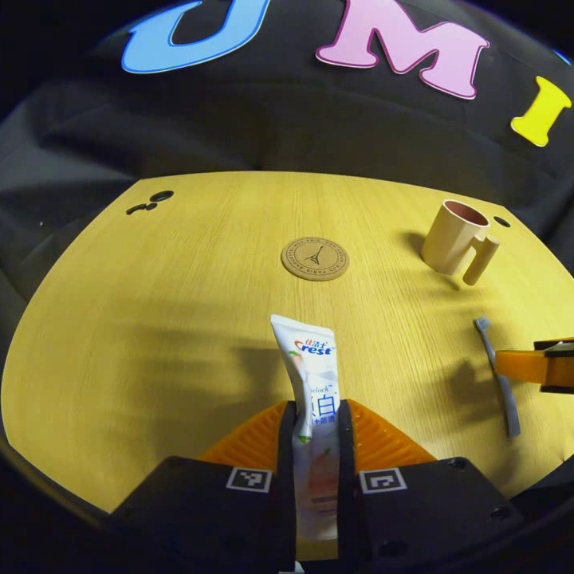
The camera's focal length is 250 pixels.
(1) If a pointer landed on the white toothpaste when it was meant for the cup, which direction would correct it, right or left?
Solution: right
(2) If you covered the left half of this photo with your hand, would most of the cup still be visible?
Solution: yes
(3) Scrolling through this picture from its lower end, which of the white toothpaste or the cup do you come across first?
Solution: the white toothpaste
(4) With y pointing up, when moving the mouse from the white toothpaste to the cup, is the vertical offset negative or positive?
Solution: positive
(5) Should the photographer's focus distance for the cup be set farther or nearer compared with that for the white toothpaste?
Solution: farther
